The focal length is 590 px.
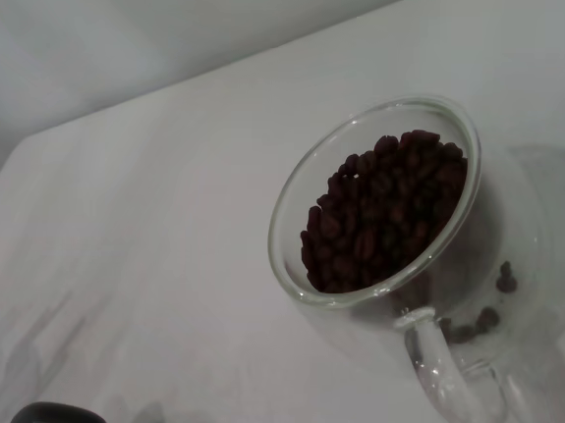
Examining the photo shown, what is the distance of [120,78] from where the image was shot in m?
0.636

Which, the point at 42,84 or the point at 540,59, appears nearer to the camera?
the point at 540,59

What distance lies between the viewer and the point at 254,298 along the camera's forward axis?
348 millimetres

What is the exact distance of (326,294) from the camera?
0.198 meters

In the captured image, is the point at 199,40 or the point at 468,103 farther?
the point at 199,40

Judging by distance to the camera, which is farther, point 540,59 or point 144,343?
point 144,343

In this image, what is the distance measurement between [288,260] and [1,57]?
1.858ft

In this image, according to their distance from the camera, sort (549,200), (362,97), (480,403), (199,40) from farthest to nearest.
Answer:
(199,40) → (362,97) → (549,200) → (480,403)

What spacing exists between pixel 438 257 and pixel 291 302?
0.489 ft

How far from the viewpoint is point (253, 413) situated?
301 mm

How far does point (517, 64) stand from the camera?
314 mm

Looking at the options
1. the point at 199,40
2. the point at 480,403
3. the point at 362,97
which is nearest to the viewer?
the point at 480,403

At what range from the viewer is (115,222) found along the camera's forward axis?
52.5 centimetres

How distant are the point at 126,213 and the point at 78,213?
0.094m

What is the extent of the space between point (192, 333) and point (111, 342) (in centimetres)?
8.5

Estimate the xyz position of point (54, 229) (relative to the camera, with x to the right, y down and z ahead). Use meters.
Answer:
(-0.227, 0.018, 0.605)

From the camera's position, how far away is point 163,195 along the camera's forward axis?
0.493 m

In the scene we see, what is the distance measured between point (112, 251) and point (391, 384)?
12.17 inches

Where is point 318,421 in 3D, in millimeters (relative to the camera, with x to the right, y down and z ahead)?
(17, 97, 272)

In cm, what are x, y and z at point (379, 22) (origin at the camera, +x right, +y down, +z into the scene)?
(6.9, -13.4, 42.3)

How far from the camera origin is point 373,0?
1.473 feet

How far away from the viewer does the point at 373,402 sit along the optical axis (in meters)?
0.258

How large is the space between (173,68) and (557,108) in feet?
1.325
